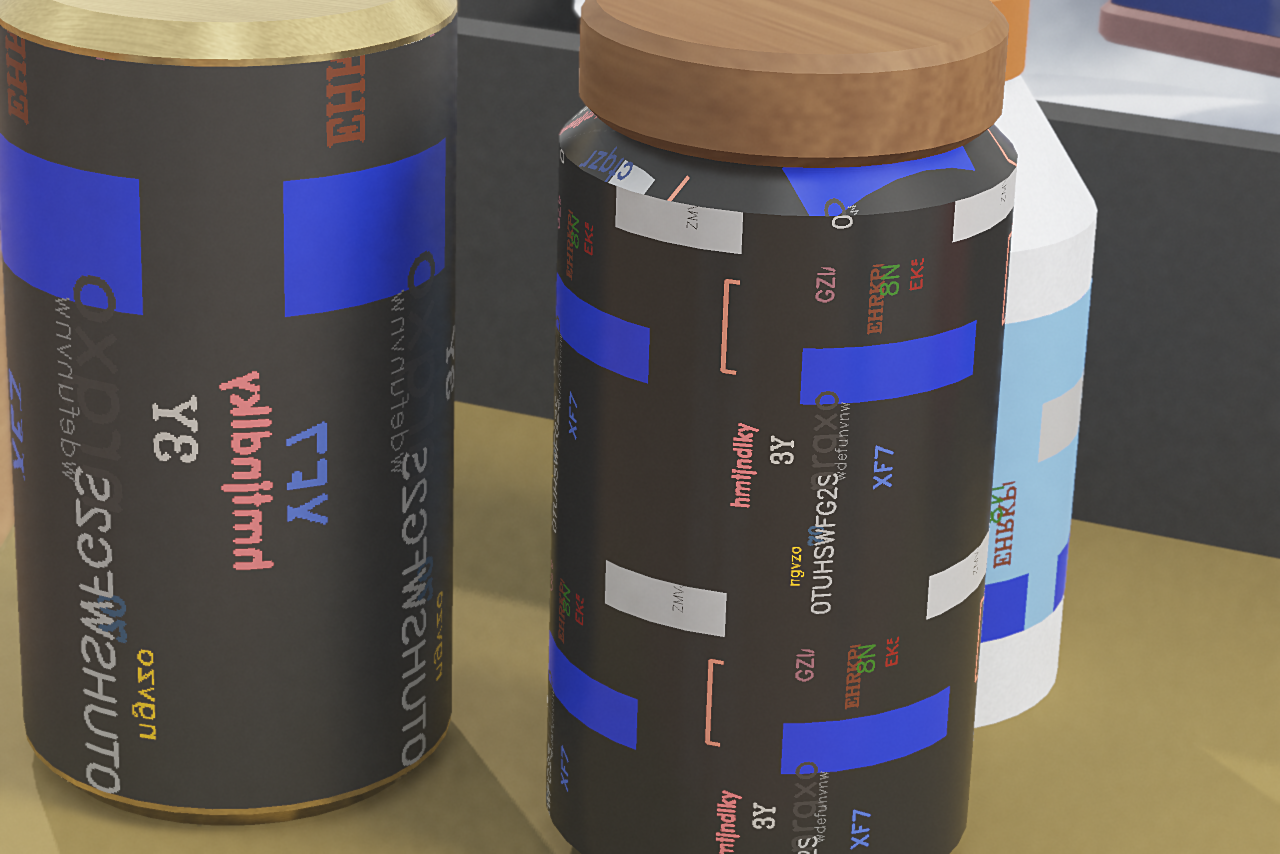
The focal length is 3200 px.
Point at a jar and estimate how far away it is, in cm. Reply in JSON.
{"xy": [775, 423], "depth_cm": 41.8}
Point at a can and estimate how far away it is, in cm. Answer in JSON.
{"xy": [231, 395], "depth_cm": 44.5}
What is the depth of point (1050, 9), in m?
0.852
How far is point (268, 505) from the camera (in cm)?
45.2
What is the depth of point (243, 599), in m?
0.456
